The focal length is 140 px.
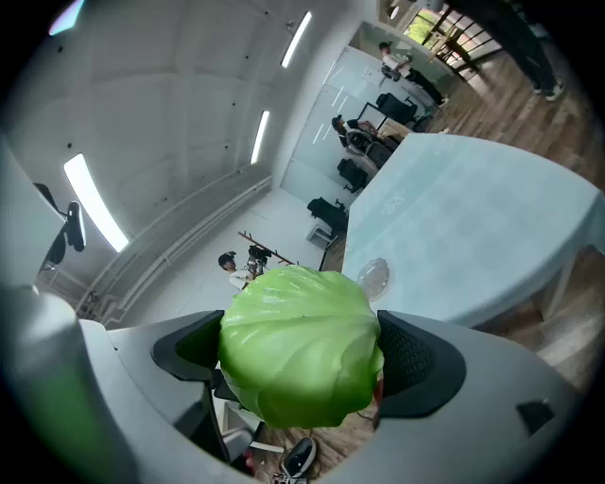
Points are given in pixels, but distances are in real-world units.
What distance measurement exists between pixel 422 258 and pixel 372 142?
2.213m

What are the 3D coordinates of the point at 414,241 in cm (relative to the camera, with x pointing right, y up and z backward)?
(35.8, 0.1, -38.4)

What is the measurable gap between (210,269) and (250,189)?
84.90 inches

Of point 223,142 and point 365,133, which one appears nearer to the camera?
point 365,133

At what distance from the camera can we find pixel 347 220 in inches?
122.72

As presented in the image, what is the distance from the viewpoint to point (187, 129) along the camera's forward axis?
1.753m

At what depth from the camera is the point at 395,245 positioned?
465 millimetres

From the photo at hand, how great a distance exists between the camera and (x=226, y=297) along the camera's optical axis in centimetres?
227.4

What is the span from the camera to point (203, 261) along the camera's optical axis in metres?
2.441

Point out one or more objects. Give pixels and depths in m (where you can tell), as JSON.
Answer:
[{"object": "table", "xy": [474, 228]}, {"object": "dish", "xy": [375, 273], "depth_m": 0.473}, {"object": "cabbage", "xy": [302, 340], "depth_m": 0.072}]

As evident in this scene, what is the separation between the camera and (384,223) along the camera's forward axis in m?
0.609

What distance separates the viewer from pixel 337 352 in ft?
0.224

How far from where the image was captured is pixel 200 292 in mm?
2123

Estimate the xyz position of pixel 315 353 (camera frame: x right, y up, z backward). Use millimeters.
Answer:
(8, -63, -69)

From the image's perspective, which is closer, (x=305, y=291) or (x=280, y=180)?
(x=305, y=291)

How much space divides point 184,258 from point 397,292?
10.500 feet

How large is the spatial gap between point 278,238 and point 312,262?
1002 mm

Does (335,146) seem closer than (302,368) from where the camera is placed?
No
